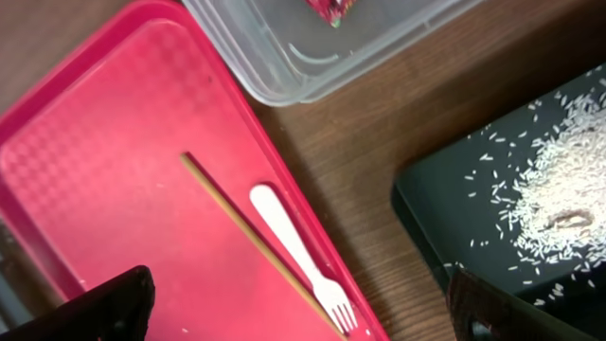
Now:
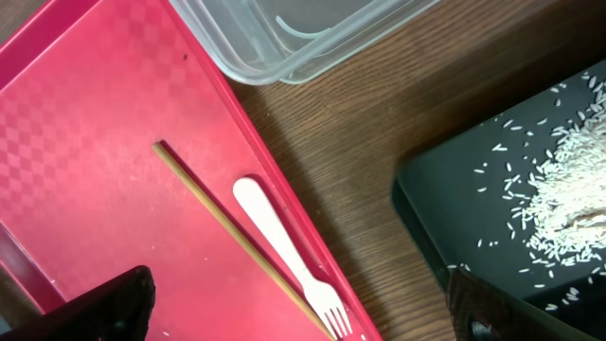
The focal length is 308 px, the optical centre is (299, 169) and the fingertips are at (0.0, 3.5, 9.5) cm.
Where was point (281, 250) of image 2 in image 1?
[293, 250]
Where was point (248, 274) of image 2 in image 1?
[262, 273]
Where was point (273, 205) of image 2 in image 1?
[286, 209]
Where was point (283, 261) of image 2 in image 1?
[295, 261]
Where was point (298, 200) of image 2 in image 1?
[309, 205]
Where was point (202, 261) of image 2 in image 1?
[220, 261]
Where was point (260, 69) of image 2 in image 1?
[282, 93]
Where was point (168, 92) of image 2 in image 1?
[193, 110]
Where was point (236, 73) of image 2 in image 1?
[263, 97]
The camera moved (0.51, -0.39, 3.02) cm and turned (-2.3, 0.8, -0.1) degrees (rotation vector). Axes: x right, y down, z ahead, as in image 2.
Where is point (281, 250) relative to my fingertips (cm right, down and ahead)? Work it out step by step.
Same point in image 1: (293, 250)
Lens distortion: small
Corrected for the turn = (293, 250) rotated by (2.3, -0.8, 0.1) degrees = (289, 237)
Parallax in y = 237 - 250 = -13 px
Pixels from centre = 237 - 169 = 68 px
Depth = (focal length * move down - pixels from centre * move ahead) / parallax = (308 * (-0.39) - 68 * 3.02) / (-13) = (-120.12 - 205.36) / (-13) = -325.48 / (-13) = 25.0 cm
Right of the camera = (x - centre x) * depth / focal length = (281 - 299) * 25.0 / 308 = -1.5 cm
Down from the camera = (y - centre y) * depth / focal length = (250 - 169) * 25.0 / 308 = 6.6 cm
Offset = (right, down, depth) - fingertips = (-1.5, 6.6, 25.0) - (0.0, 3.5, 9.5) = (-1.5, 3.1, 15.5) cm
Is that point where the fingertips would close? no
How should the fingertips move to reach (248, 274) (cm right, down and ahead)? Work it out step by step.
Same point in image 1: (262, 273)
Lens distortion: small
Corrected for the turn = (262, 273) rotated by (2.3, -0.8, 0.1) degrees = (258, 260)
Parallax in y = 260 - 274 = -14 px
Pixels from centre = 260 - 169 = 91 px
Depth = (focal length * move down - pixels from centre * move ahead) / parallax = (308 * (-0.39) - 91 * 3.02) / (-14) = (-120.12 - 274.82) / (-14) = -394.94 / (-14) = 28.2 cm
Right of the camera = (x - centre x) * depth / focal length = (248 - 299) * 28.2 / 308 = -4.7 cm
Down from the camera = (y - centre y) * depth / focal length = (274 - 169) * 28.2 / 308 = 9.6 cm
Offset = (right, down, depth) - fingertips = (-4.7, 9.6, 28.2) - (0.0, 3.5, 9.5) = (-4.7, 6.1, 18.7) cm
Is that point where the fingertips would close? no
